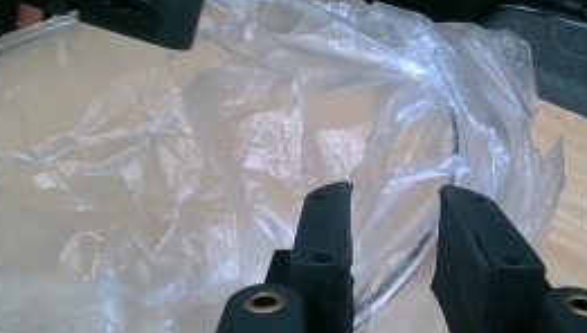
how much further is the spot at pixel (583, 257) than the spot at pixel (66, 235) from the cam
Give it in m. 0.073 m
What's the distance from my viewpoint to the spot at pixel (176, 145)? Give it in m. 0.202 m
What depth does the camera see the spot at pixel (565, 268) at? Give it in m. 0.269 m
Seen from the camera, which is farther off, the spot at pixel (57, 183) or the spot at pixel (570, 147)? The spot at pixel (570, 147)
